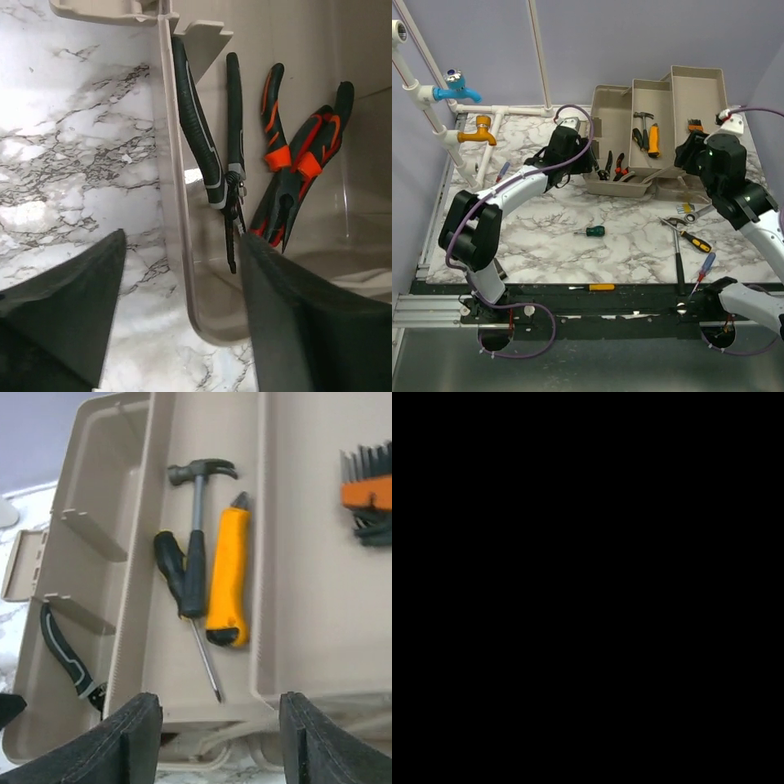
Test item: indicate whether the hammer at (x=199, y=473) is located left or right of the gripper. left
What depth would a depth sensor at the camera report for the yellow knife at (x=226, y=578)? 33.6 centimeters
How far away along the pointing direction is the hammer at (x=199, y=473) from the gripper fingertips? 29.4 centimeters
